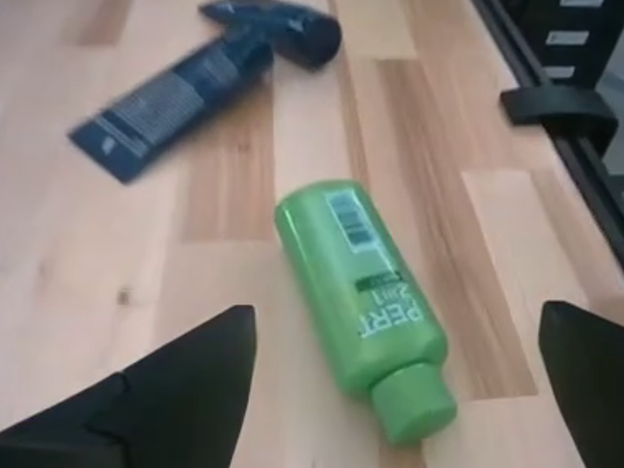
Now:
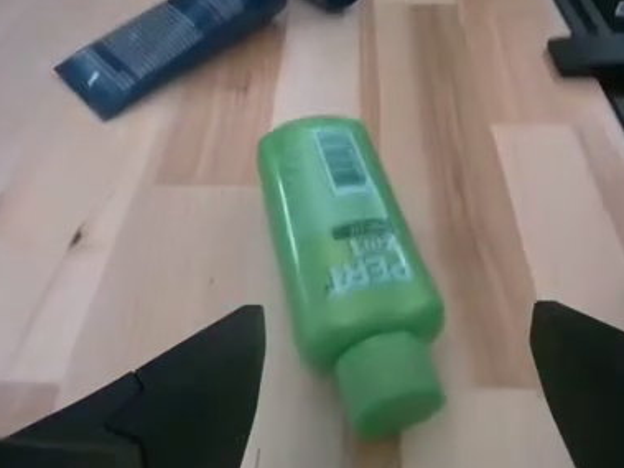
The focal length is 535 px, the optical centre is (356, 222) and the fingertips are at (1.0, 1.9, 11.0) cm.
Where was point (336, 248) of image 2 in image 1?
[361, 298]
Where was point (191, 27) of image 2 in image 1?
[194, 93]
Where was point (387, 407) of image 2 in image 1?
[415, 424]
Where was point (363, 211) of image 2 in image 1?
[377, 265]
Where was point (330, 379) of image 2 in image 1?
[367, 406]
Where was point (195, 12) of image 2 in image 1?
[195, 79]
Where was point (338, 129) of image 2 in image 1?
[344, 193]
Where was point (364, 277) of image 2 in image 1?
[387, 322]
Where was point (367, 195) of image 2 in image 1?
[378, 250]
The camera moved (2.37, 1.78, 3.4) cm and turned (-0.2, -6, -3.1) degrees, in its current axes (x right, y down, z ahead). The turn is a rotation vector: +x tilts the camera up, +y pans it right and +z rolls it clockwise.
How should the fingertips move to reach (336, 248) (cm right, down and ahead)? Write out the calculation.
Match in image 1: (361, 298)
Lens distortion: small
Corrected for the turn = (361, 298) rotated by (0.2, 6, 3.1) degrees = (413, 298)
Disparity in x = 413 - 336 = 77 px
Pixels from centre = 413 - 356 = 57 px
Depth = (focal length * move right - pixels from centre * move ahead) / disparity = (535 * 2.37 - 57 * 3.4) / 77 = (1267.95 - 193.8) / 77 = 1074.15 / 77 = 14.0 cm
Right of the camera = (x - centre x) * depth / focal length = (336 - 356) * 14.0 / 535 = -0.5 cm
Down from the camera = (y - centre y) * depth / focal length = (248 - 222) * 14.0 / 535 = 0.7 cm
From the fingertips = (right, down, depth) - fingertips = (-0.5, 0.7, 14.0) - (1.0, 1.9, 11.0) = (-1.5, -1.2, 3.0) cm
Between the fingers? no
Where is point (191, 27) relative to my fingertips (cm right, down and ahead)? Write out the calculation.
Match in image 1: (194, 93)
Lens distortion: small
Corrected for the turn = (194, 93) rotated by (0.2, 6, 3.1) degrees = (260, 87)
Disparity in x = 260 - 191 = 69 px
Pixels from centre = 260 - 356 = -96 px
Depth = (focal length * move right - pixels from centre * move ahead) / disparity = (535 * 2.37 - (-96) * 3.4) / 69 = (1267.95 - (-326.4)) / 69 = 1594.35 / 69 = 23.1 cm
Right of the camera = (x - centre x) * depth / focal length = (191 - 356) * 23.1 / 535 = -7.1 cm
Down from the camera = (y - centre y) * depth / focal length = (27 - 222) * 23.1 / 535 = -8.4 cm
From the fingertips = (right, down, depth) - fingertips = (-7.1, -8.4, 23.1) - (1.0, 1.9, 11.0) = (-8.1, -10.3, 12.1) cm
Between the fingers? no
